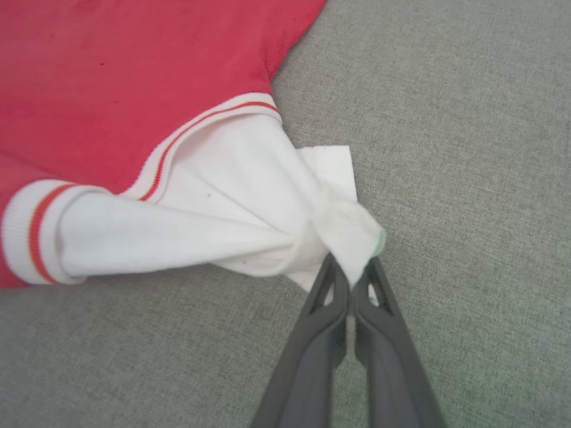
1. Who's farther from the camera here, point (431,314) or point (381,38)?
Point (381,38).
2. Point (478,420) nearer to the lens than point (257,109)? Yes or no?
Yes.
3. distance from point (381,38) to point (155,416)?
23.6 centimetres.
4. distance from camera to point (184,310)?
17.3 centimetres.
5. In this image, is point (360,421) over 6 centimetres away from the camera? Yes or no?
Yes.
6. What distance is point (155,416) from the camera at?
15.7 centimetres.
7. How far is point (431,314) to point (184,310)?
10.8 centimetres.
